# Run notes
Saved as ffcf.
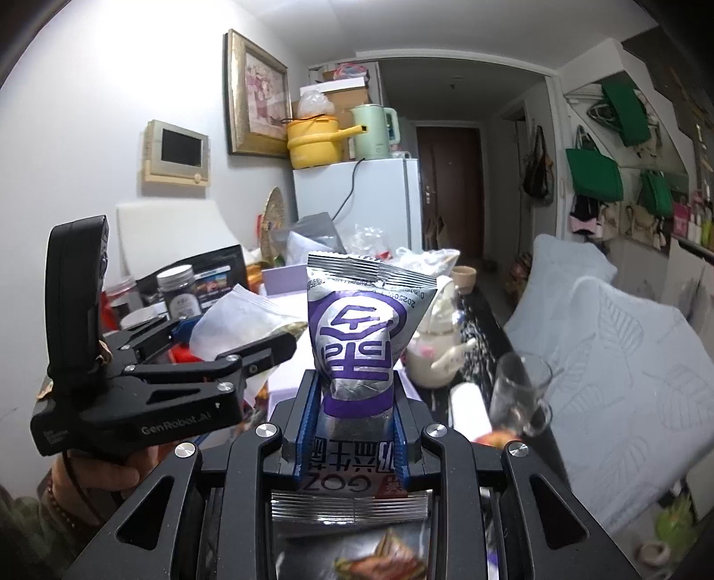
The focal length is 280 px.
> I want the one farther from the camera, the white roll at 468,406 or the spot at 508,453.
the white roll at 468,406
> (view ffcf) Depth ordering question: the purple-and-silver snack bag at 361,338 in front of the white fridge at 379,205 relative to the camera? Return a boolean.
true
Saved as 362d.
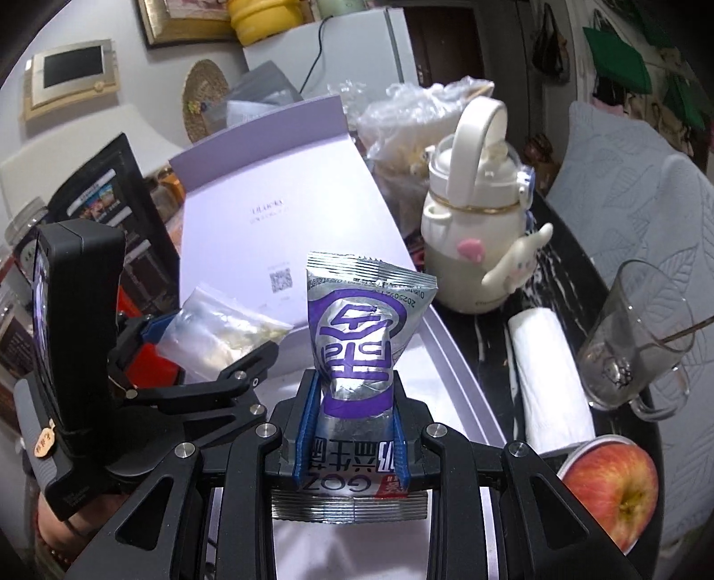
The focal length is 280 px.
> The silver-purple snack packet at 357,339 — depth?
96 millimeters
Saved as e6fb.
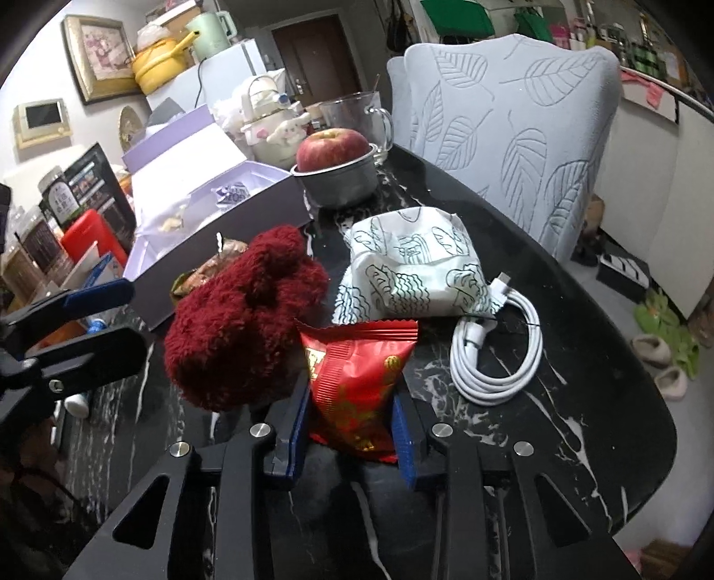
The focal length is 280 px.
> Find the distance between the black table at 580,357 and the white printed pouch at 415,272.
113 millimeters
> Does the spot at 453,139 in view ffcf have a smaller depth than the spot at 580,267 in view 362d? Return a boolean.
false
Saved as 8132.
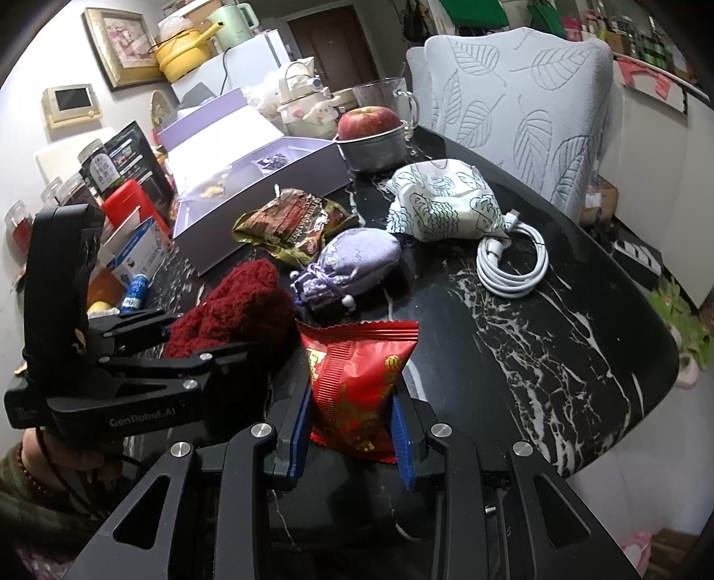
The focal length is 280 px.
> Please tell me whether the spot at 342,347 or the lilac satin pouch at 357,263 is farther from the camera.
the lilac satin pouch at 357,263
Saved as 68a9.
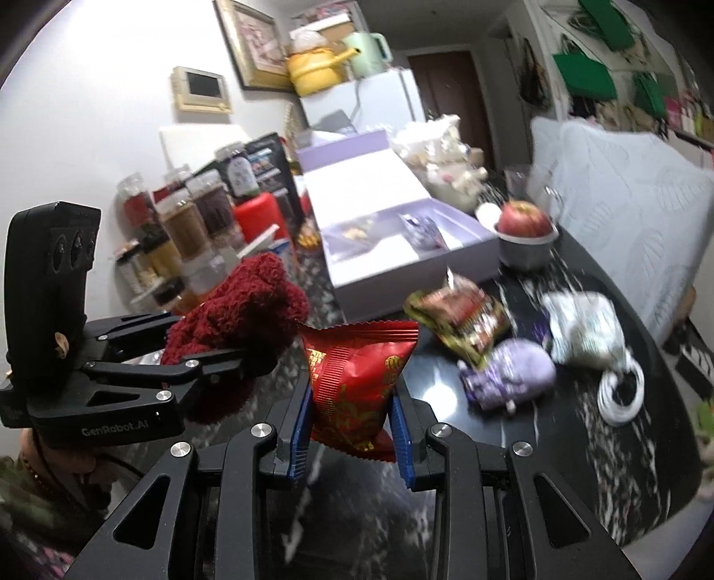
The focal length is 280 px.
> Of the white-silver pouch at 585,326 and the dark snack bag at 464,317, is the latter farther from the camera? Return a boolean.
true
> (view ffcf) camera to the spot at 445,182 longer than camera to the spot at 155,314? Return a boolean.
true
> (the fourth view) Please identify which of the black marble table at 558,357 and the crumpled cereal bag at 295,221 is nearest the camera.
the black marble table
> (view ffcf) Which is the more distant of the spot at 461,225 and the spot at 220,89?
the spot at 461,225
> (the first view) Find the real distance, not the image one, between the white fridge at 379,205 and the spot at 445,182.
2955 millimeters
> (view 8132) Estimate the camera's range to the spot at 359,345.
106 millimeters
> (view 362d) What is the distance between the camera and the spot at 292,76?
614 millimeters
